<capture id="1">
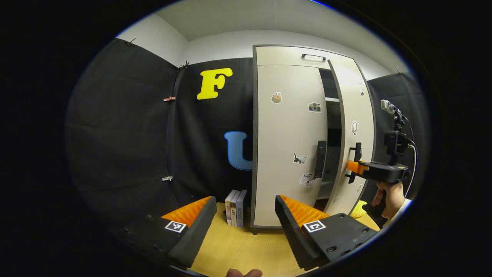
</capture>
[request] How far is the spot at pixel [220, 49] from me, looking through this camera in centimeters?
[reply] Its depth is about 88.5 cm.
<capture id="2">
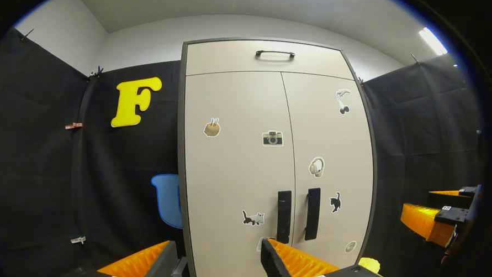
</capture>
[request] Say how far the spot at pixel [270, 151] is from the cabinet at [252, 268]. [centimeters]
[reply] approx 35.9 cm
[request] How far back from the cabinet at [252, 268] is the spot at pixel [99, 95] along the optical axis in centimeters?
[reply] The spot at pixel [99, 95] is farther by 38.2 cm.
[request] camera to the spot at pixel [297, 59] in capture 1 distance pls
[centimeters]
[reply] The spot at pixel [297, 59] in capture 1 sits about 38.6 cm away.
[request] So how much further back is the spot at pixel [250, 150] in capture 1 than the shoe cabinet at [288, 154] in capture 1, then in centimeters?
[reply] 44.5 cm more distance.
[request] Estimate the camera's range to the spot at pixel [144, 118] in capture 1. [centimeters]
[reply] It's about 57.6 cm away.
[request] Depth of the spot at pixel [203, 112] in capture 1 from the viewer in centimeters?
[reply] Close to 86.3 cm.
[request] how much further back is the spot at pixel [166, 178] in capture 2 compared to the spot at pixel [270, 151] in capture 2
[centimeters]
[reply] Looks like 34.3 cm.
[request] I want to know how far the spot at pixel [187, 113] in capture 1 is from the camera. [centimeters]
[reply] Roughly 84.8 cm from the viewpoint.
